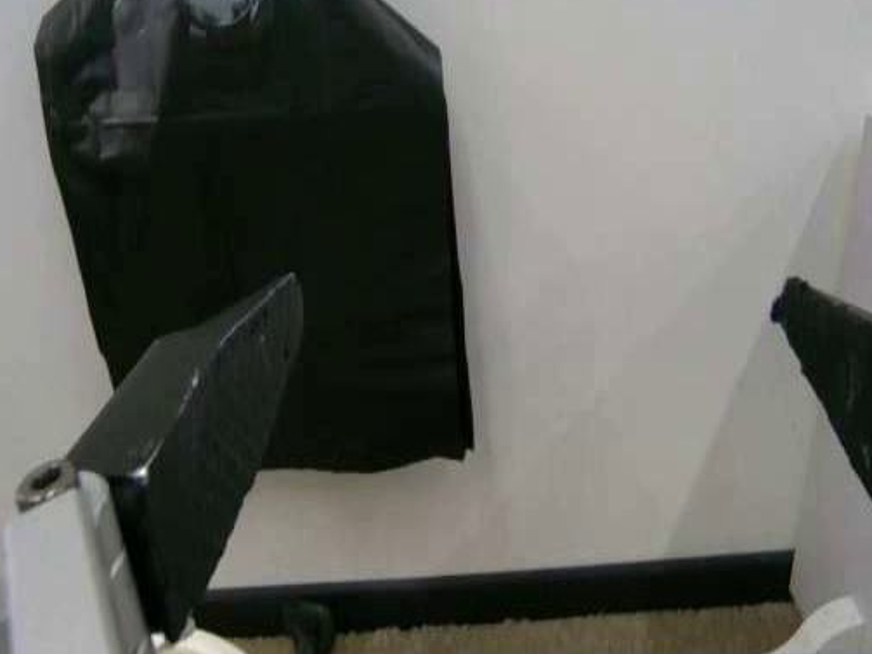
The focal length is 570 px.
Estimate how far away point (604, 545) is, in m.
0.63
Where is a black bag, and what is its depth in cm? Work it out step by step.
Pixel: (247, 124)
Endpoints: (62, 192), (446, 147)
Span in the image = sqrt((446 - 62)^2 + (192 - 147)^2) = 387 px
Real span: about 30.2 cm
Depth = focal length * real span / span in the image = 570 * 30.2 / 387 = 44.5 cm
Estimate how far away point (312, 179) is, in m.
0.44
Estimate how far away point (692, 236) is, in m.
0.52
